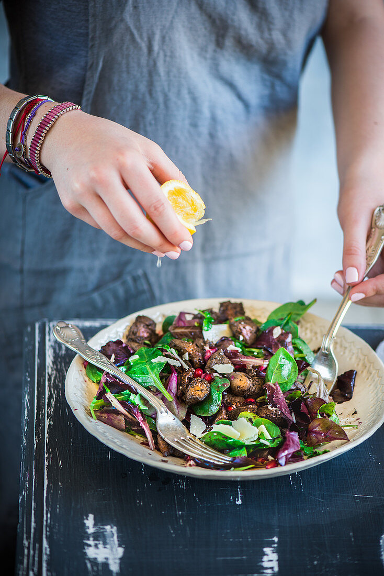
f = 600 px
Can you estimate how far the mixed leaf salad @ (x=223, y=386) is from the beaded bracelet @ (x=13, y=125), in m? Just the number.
0.259
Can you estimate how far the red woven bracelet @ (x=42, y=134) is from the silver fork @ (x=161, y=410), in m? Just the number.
0.223
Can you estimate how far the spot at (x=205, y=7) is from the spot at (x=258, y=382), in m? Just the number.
0.415
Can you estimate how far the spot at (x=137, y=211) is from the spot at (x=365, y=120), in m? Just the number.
0.324
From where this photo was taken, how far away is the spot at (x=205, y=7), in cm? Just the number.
64.3
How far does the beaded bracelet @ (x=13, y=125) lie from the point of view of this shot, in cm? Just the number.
47.1
